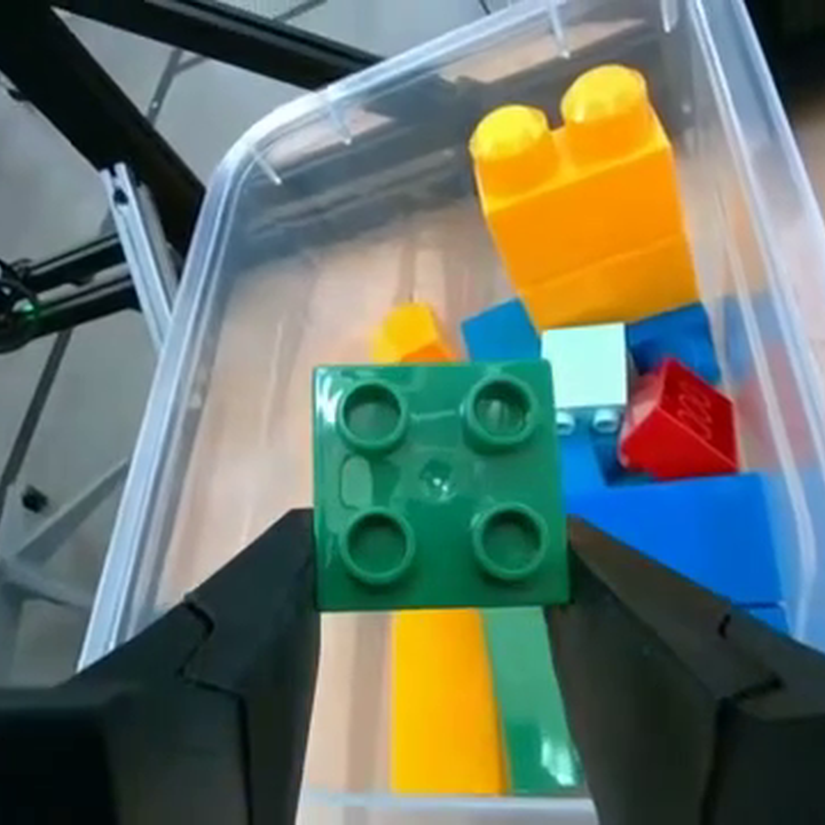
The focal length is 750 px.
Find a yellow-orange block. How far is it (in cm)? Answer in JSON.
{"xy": [576, 184], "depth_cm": 24.9}
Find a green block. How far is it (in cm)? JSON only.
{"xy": [438, 484], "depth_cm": 9.3}
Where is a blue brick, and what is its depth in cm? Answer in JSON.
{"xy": [693, 523], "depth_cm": 22.4}
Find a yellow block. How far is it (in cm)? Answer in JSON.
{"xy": [443, 706], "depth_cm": 25.7}
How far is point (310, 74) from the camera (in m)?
0.389
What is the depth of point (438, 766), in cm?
24.8
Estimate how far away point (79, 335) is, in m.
2.242
